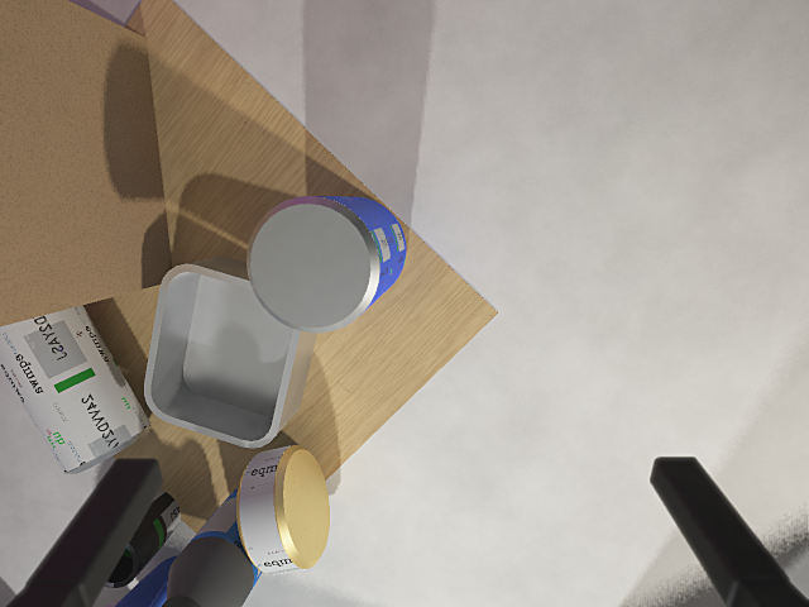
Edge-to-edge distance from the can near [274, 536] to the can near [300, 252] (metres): 0.111
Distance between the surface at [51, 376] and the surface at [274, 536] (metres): 0.194
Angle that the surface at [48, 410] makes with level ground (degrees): 6
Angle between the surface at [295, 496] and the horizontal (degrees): 90
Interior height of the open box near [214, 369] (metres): 0.042
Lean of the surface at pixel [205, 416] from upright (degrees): 0
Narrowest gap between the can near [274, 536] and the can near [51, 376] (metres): 0.090
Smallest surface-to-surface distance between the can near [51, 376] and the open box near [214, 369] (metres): 0.028
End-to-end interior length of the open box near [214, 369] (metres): 0.108
